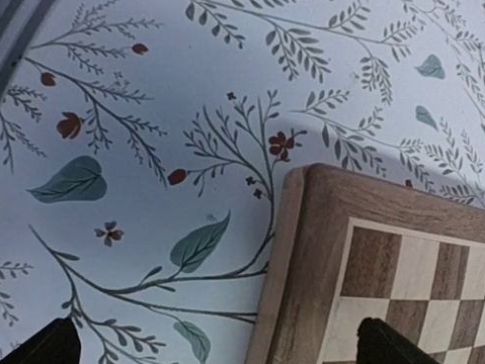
How far left or right should I steer the arm to line up with the board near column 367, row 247?
1: right: 0.066 meters
2: left: 0.066 meters
1
What's the along-axis gap between the gripper tips and the board?
1: 0.045 meters
2: 0.030 meters
1
